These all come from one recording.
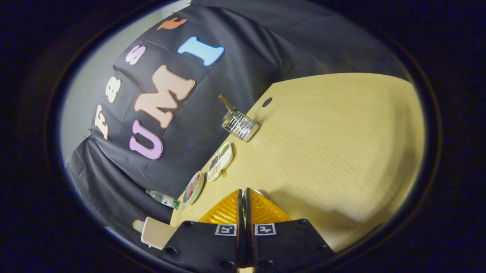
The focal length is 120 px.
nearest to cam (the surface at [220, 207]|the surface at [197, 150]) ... the surface at [220, 207]
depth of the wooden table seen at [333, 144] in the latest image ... 138mm
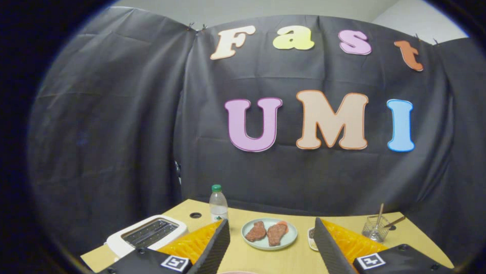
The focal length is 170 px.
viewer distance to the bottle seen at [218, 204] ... 505mm
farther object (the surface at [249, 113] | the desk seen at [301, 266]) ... the surface at [249, 113]
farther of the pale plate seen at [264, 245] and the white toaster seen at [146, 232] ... the pale plate
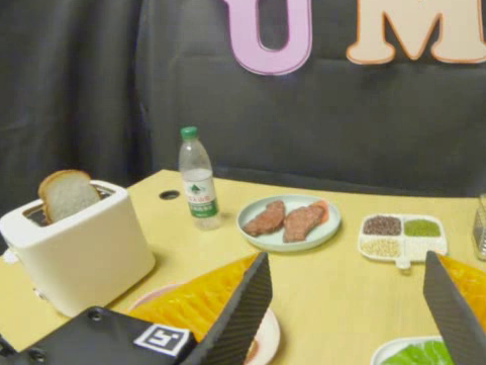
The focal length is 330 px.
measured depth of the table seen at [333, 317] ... 416mm
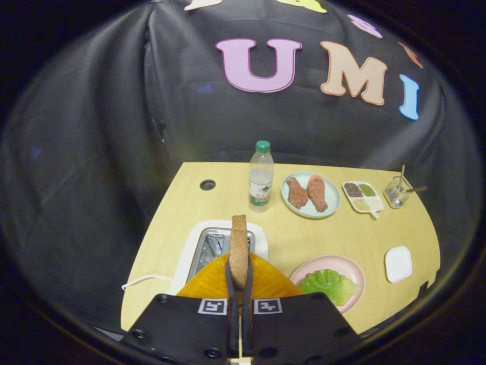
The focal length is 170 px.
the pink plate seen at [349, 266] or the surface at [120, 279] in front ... the pink plate seen at [349, 266]
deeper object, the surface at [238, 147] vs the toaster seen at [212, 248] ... the surface at [238, 147]
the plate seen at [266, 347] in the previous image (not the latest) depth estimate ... 369mm
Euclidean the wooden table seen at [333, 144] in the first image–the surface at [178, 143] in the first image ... 836mm
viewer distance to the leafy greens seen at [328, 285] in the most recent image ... 262mm
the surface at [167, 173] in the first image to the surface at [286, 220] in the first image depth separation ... 738mm
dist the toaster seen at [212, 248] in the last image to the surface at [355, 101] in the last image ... 824mm
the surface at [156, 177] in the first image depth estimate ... 802mm
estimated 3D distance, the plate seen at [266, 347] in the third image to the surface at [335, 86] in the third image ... 723mm
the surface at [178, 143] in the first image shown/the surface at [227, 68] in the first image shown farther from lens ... the surface at [178, 143] in the first image shown
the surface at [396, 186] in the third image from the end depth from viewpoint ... 541mm
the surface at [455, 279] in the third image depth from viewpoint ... 103mm
